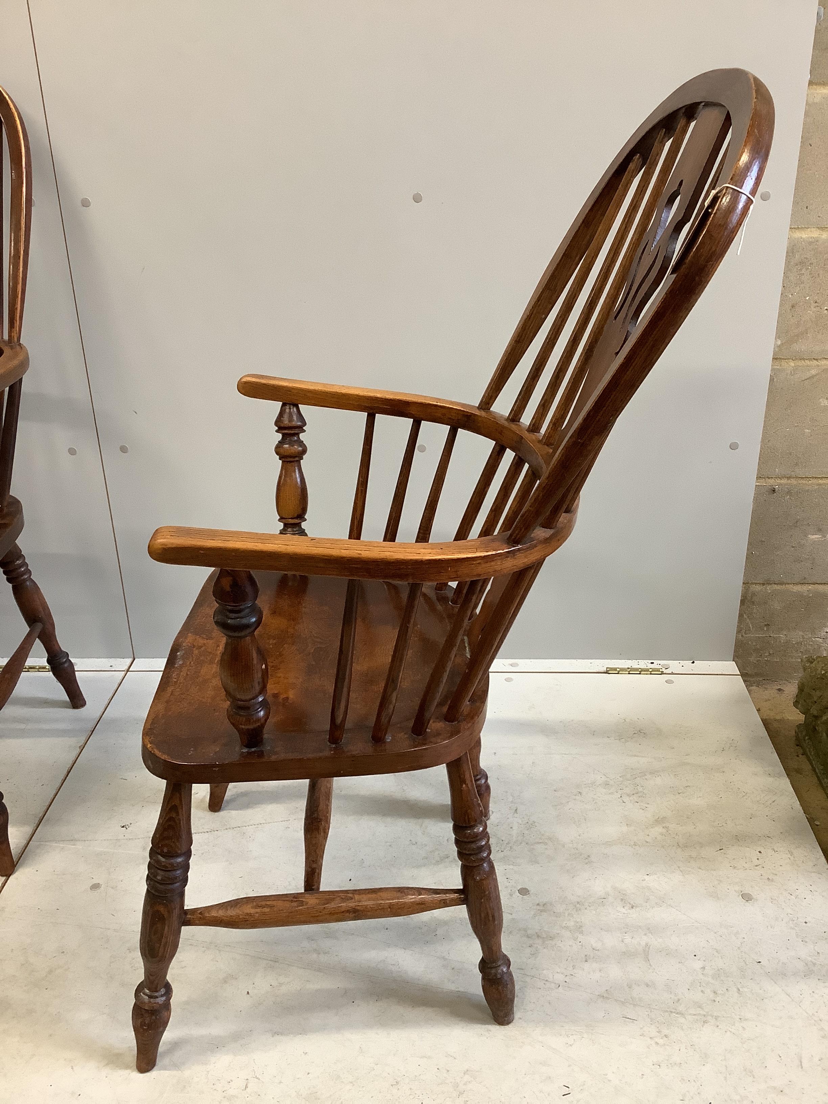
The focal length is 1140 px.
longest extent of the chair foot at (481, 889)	1 ft
